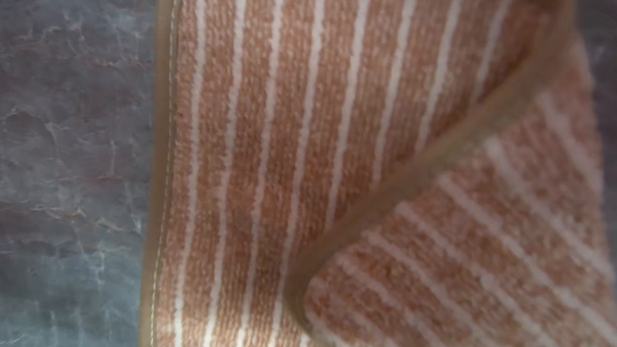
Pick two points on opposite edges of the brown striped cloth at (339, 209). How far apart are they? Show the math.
Physical span ≈ 15.6 cm
Opposite edges: (161, 209), (599, 209)
Apparent span = 599 − 161 = 438 px
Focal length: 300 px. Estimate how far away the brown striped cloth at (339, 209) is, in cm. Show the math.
Distance = focal length × physical span ÷ apparent span = 300 × 15.6 ÷ 438 = 10.7 cm
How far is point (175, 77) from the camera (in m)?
0.11
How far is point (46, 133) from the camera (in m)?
0.12
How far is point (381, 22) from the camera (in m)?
0.10
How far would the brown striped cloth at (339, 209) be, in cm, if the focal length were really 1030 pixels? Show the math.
Distance = focal length × physical span ÷ apparent span = 1030 × 15.6 ÷ 438 = 36.7 cm
